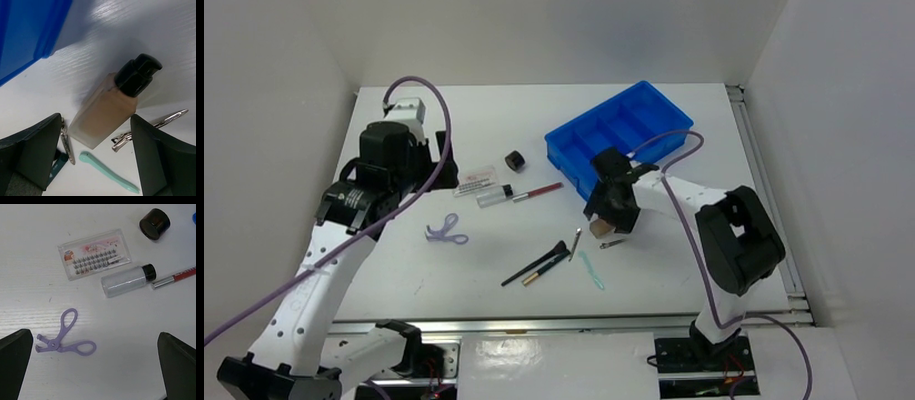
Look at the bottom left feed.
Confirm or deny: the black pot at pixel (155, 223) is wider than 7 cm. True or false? False.
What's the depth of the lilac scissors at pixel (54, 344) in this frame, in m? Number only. 0.395
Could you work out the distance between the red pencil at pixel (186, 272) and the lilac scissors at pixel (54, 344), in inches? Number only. 10.5
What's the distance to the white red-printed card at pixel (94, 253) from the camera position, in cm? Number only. 41.9
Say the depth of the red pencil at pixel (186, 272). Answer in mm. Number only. 425
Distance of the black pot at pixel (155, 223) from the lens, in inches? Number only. 15.5
